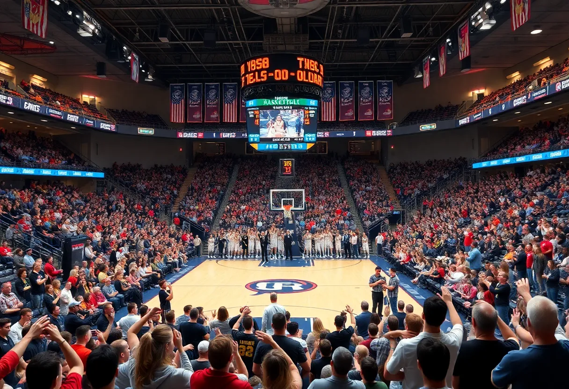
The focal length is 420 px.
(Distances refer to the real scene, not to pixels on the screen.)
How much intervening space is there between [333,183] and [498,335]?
84.1 feet

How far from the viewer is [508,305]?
9.55 metres

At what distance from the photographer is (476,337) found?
3426 mm

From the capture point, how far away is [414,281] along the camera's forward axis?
16.5m

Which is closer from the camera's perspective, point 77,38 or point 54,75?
point 77,38

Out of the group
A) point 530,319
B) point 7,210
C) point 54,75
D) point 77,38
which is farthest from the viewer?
point 54,75

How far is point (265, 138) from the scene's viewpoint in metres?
23.0

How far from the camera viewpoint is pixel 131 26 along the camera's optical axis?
24.8 m

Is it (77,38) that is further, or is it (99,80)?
(99,80)

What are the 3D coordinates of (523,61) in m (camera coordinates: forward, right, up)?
(29.25, 16.67, 9.30)

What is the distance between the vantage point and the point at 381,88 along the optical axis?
1236 inches

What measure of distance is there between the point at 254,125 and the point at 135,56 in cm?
931

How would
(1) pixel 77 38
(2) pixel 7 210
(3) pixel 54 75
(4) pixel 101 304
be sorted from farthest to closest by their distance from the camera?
1. (3) pixel 54 75
2. (1) pixel 77 38
3. (2) pixel 7 210
4. (4) pixel 101 304

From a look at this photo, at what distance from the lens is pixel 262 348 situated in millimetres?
4762

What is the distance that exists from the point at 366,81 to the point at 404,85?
7931mm

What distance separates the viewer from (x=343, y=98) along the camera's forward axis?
31.3m

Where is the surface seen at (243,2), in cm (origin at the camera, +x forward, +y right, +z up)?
(1686, -164, 773)

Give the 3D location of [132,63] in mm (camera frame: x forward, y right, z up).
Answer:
(25375, -9201, 7901)

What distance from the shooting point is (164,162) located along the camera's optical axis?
38.1 m

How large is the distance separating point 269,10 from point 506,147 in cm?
1909

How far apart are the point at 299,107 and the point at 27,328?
18.4 metres

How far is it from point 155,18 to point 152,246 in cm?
1305
